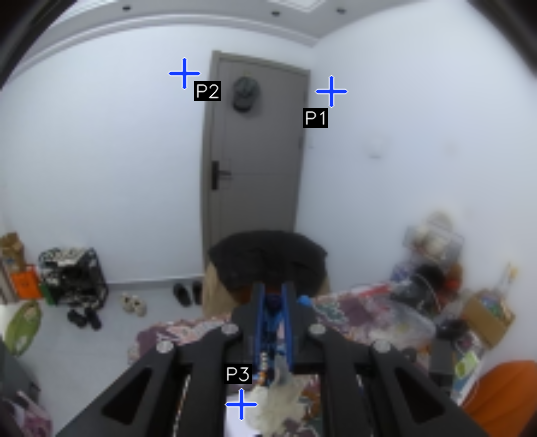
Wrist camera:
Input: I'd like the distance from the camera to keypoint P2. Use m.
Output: 1.26
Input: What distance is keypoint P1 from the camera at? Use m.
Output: 1.39
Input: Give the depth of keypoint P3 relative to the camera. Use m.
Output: 0.34
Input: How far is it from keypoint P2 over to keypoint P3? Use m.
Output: 1.90
